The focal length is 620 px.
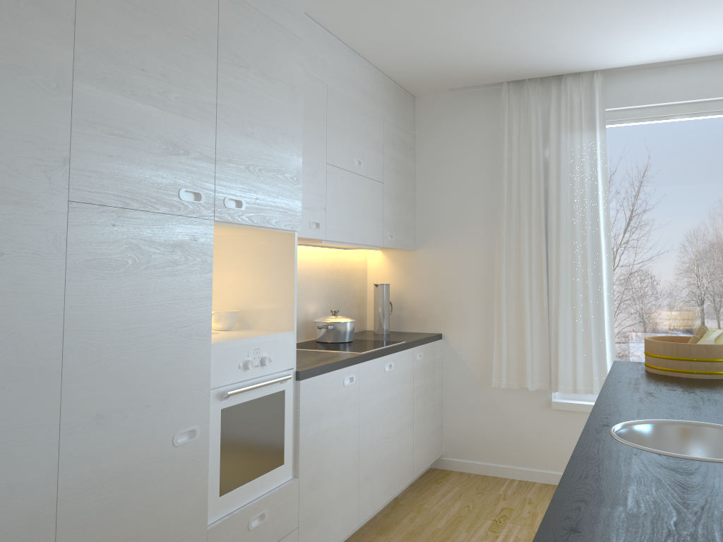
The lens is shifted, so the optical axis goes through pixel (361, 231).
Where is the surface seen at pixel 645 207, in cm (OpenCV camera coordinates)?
(185, -15, 407)

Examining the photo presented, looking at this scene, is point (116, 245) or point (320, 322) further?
point (320, 322)

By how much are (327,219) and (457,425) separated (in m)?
1.95

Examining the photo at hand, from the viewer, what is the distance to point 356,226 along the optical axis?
12.1ft

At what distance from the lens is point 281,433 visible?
2.57m

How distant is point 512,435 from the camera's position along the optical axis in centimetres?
423

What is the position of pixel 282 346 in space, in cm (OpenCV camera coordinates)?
(-33, 48, 259)

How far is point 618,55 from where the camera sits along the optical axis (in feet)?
12.5

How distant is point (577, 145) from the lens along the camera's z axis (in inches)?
162

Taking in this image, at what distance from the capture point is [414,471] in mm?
3898

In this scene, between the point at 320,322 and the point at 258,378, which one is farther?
the point at 320,322

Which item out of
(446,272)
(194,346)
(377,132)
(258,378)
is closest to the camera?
(194,346)

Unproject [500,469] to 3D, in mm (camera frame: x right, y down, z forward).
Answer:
(942, 1617, 4243)

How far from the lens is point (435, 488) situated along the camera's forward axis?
4019 mm

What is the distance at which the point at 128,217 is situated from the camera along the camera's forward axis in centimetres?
182

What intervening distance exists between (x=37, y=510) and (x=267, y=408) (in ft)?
3.43

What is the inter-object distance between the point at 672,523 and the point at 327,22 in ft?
9.42

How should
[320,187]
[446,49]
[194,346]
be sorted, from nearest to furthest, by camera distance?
1. [194,346]
2. [320,187]
3. [446,49]

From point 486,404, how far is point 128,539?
2974 mm

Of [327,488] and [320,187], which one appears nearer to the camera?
[327,488]

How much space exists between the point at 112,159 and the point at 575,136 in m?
3.18

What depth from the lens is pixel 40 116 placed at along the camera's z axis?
1.56m

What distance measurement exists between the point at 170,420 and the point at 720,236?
3.46 metres
